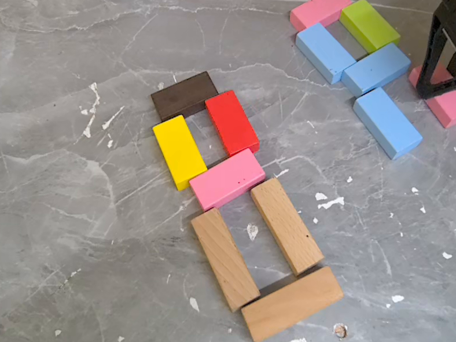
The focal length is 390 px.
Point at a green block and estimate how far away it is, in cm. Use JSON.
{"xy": [360, 18], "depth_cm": 39.5}
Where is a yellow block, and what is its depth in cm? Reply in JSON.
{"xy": [172, 131], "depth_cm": 35.2}
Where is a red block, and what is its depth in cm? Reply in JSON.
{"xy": [230, 119], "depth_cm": 35.4}
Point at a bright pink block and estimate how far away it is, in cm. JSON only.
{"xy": [453, 107], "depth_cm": 34.7}
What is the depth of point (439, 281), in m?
0.30
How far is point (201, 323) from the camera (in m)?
0.30
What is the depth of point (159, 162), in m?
0.36
